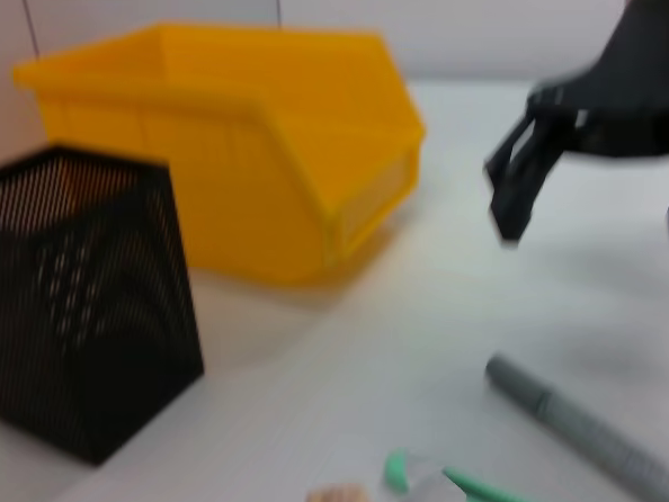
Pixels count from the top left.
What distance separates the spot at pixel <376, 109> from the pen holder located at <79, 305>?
26.1 cm.
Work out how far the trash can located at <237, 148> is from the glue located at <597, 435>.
22.5 cm.
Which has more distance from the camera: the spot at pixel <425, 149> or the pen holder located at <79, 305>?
The spot at pixel <425, 149>.
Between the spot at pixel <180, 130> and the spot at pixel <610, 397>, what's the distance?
26.2 cm.
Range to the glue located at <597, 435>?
28.2 cm.
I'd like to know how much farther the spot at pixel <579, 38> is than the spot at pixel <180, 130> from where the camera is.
37.8 cm.
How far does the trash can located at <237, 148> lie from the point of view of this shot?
37.1 cm.
